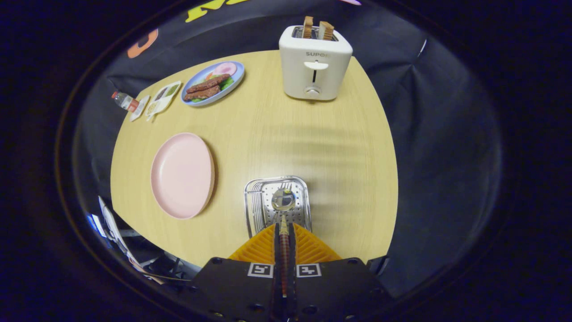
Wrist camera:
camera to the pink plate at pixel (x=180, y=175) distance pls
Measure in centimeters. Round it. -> 26 cm
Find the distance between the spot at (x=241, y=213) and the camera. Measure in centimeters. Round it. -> 25 cm
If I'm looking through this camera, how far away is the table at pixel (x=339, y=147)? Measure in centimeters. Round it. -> 27 cm
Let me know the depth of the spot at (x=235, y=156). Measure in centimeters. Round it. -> 28 cm
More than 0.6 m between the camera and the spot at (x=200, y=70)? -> no
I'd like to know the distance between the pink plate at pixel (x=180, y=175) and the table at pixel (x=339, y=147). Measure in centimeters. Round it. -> 36 cm
